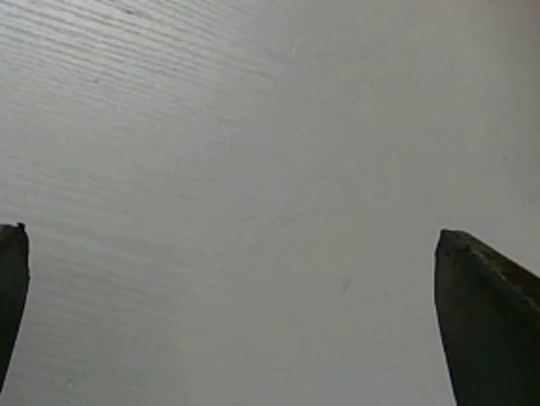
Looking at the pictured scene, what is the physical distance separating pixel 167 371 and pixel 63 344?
0.05 metres

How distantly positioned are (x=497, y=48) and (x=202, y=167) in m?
0.18

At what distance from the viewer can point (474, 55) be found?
40.0cm

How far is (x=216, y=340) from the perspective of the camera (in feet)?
1.15

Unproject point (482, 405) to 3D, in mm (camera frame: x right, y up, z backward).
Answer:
(34, -32, -121)

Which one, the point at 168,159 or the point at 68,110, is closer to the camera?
the point at 68,110

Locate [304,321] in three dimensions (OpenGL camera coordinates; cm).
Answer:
(1.7, -5.9, -37.2)

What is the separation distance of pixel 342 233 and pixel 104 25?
0.507 ft

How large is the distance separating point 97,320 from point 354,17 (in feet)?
0.62

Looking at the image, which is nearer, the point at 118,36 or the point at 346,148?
the point at 118,36

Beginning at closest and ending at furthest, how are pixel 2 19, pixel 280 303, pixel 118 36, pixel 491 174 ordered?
pixel 2 19 < pixel 118 36 < pixel 280 303 < pixel 491 174

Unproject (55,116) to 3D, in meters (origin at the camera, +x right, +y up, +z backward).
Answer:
(-0.089, 0.036, -0.304)

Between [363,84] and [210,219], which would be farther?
[363,84]

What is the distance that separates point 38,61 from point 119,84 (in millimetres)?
35

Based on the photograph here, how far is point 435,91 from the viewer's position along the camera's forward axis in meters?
0.39

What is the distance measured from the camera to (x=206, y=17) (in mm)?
328

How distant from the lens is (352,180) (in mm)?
374

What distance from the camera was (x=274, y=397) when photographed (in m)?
0.37

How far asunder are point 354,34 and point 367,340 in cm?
15.7

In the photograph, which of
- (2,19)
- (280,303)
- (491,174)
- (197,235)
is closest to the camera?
(2,19)

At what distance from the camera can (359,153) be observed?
0.38 m

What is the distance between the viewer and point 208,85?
33.3cm

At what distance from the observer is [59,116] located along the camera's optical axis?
0.30 m
